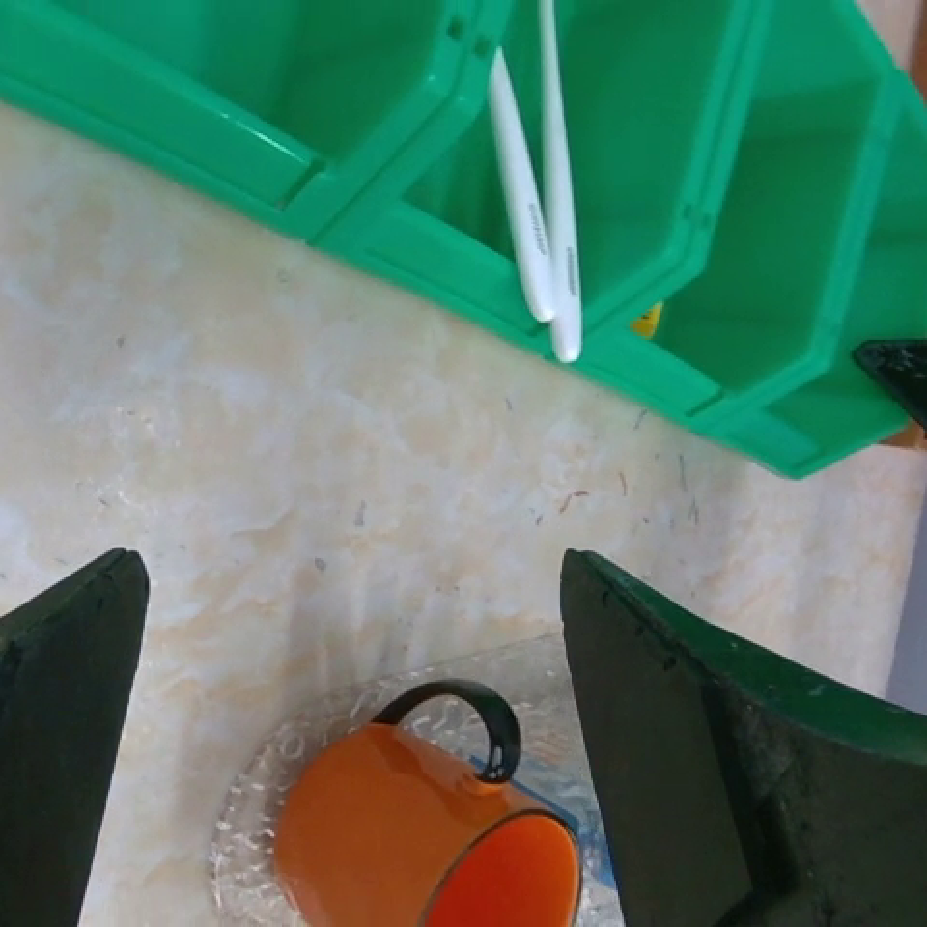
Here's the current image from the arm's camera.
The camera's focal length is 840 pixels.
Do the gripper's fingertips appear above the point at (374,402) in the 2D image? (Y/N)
N.
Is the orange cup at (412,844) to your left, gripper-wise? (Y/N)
N.
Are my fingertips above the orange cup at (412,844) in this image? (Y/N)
Y.
